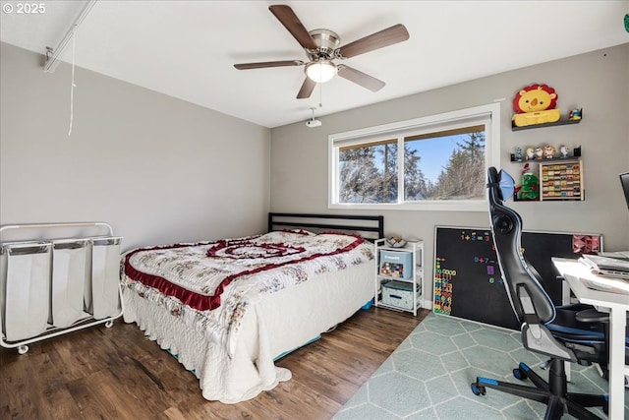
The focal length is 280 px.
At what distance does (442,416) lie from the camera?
1.58 metres

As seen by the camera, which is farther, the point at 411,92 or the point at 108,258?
the point at 411,92

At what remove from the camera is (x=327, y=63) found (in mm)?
2094

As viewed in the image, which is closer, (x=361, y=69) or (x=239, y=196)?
(x=361, y=69)

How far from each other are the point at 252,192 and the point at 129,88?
2058 millimetres

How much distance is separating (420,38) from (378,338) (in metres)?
2.58

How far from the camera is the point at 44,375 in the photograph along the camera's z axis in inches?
76.1

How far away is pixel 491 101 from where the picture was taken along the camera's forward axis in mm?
2803

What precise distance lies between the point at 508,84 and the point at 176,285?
353cm

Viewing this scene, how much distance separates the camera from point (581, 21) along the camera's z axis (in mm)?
2002

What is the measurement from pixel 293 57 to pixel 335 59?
0.47 metres

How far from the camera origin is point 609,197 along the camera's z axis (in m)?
2.29

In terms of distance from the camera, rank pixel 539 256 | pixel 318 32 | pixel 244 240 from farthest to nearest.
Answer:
pixel 244 240 → pixel 539 256 → pixel 318 32

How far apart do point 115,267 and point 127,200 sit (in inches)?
30.5

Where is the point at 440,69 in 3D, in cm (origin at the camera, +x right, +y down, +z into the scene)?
(123, -137, 270)

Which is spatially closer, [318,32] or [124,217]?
[318,32]

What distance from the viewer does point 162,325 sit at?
230 centimetres

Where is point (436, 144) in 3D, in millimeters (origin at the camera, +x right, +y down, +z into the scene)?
(1445, -778, 3268)

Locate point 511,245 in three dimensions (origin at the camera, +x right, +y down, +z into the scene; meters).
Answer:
(1.07, 0.19, 1.50)

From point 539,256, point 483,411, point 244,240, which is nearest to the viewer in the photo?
point 483,411

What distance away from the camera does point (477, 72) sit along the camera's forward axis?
2.75 meters

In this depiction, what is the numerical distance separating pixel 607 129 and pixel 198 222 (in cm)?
436

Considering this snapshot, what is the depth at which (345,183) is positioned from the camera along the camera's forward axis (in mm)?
4043
